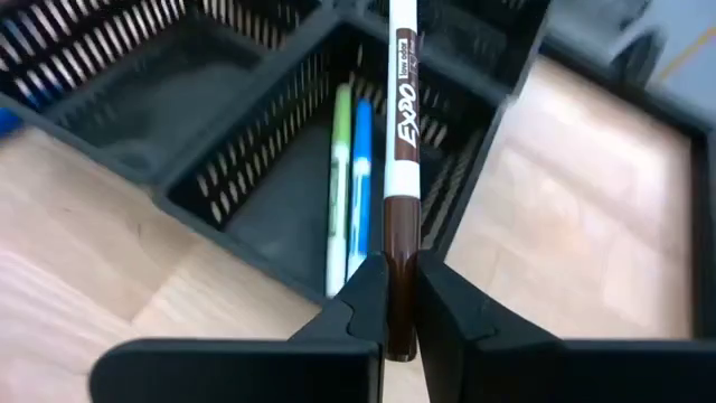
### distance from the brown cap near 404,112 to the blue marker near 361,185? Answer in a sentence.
The brown cap near 404,112 and the blue marker near 361,185 sit about 8.4 centimeters from each other.

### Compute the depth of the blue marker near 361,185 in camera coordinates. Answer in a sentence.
The blue marker near 361,185 is at a depth of 20.1 centimeters.

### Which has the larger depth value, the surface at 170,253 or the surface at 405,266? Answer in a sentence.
For the surface at 170,253 versus the surface at 405,266, the deeper object is the surface at 170,253.

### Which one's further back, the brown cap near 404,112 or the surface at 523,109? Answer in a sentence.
From the camera's viewpoint, the farther of the brown cap near 404,112 and the surface at 523,109 is the surface at 523,109.

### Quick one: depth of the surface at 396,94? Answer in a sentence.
The surface at 396,94 sits 12.3 centimeters from the camera.

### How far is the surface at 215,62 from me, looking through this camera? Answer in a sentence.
The camera is separated from the surface at 215,62 by 25.1 centimeters.

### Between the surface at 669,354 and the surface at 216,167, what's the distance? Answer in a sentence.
The segment joining the surface at 669,354 and the surface at 216,167 has a length of 17.0 centimeters.

